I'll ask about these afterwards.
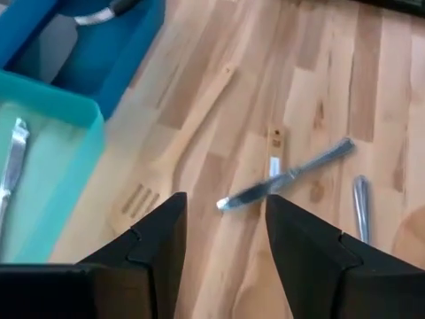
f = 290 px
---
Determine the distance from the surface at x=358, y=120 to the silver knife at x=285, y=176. 15.6 centimetres
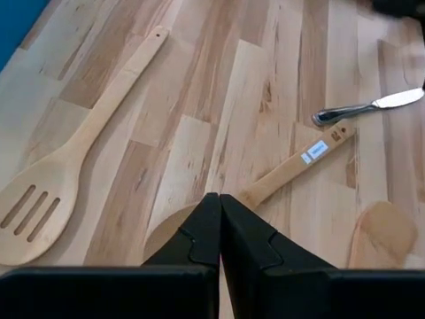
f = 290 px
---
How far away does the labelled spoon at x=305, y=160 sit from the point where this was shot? 33.6 centimetres
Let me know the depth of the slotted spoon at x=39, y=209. 23.6 centimetres
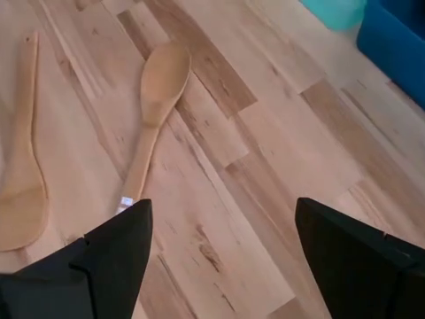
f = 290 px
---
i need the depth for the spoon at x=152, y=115 33.8 centimetres
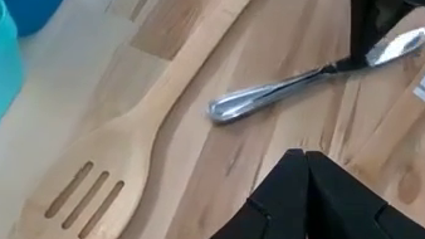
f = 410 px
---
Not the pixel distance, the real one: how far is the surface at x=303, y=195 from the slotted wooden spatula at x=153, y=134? 21.9 centimetres
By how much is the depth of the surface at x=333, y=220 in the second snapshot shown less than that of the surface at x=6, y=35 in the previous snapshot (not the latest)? 8.6 centimetres
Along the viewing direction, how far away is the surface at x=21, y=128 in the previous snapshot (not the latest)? 35.0 centimetres
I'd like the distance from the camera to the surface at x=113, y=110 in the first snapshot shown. 40.4 centimetres
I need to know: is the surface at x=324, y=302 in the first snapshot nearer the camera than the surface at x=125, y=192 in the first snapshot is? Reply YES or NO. YES
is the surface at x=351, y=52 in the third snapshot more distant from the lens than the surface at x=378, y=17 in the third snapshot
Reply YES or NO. YES
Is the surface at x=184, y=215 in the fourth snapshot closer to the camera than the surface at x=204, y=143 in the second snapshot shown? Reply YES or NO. YES
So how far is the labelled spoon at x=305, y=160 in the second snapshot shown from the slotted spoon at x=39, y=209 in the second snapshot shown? 27.7 centimetres
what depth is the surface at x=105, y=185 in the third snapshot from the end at 26.3 centimetres
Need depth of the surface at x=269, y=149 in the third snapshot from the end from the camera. 33.5 centimetres
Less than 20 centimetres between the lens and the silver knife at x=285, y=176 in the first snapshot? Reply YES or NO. NO
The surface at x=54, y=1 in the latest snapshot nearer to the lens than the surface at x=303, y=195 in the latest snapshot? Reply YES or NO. NO
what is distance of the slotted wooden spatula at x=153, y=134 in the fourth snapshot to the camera 29.1 centimetres
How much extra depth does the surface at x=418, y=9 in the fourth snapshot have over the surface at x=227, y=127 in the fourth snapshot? 5.8 centimetres
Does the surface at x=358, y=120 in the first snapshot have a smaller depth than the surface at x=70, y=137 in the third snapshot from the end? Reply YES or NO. NO
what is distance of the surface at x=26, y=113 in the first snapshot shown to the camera 39.0 centimetres
